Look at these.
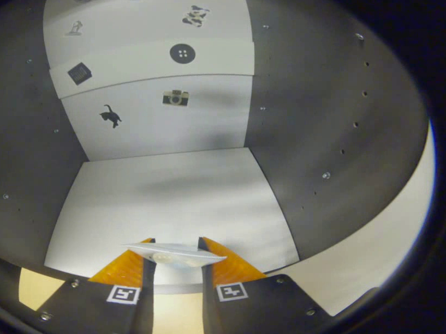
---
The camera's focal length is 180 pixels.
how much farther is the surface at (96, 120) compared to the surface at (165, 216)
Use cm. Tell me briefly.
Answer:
Around 4 centimeters deeper.
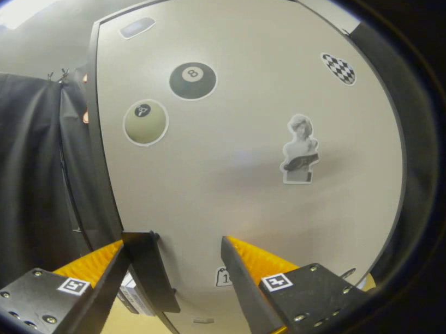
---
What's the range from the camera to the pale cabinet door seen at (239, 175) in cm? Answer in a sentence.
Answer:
It's 14 centimeters away.
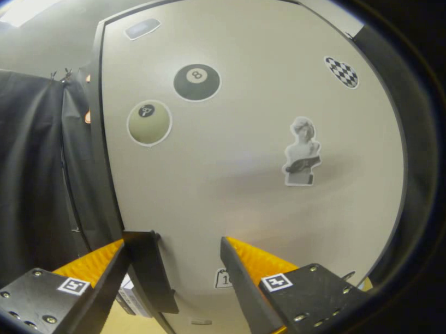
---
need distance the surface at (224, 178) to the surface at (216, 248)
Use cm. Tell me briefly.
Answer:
About 7 centimeters, straight-line.
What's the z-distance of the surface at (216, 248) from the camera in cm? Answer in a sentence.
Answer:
Its depth is about 14 centimeters.
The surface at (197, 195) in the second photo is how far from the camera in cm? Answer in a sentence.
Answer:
That's 14 centimeters.
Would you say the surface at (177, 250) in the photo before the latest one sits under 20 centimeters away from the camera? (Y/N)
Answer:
Y
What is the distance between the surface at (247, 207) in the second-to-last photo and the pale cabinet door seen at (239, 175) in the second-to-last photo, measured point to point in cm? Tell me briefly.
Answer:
approx 3 centimeters
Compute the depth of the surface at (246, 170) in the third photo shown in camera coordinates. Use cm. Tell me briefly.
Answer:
14 centimeters.
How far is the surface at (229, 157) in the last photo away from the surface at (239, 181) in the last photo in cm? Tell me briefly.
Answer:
Roughly 2 centimeters in a straight line.
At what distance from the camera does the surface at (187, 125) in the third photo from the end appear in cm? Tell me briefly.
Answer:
Depth: 33 centimeters.
